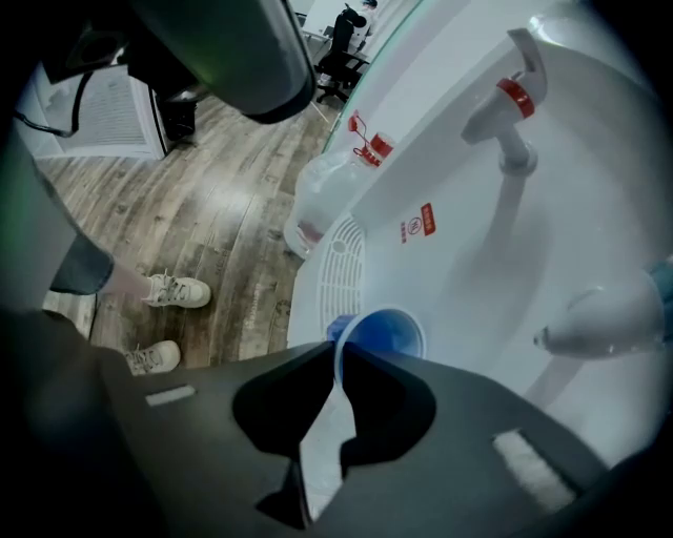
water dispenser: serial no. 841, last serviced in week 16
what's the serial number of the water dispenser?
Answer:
841
From the camera, how far is the drip grille near x=339, y=276? Measure in millimetres. No need to be exact. Return JSON.
Answer:
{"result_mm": 204}
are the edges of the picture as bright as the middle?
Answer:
no, the corners and edges fade to black around the round lens view.
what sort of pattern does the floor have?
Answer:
wood-look planks with visible grain
Would you say the cup near x=384, y=335 lies more than 200 millimeters from where the camera is? Return JSON.
Answer:
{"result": false}
Let me know whether the point at x=469, y=204 is farther from the camera than 50 millimeters. Return JSON.
Answer:
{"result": true}
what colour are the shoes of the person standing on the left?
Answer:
off-white
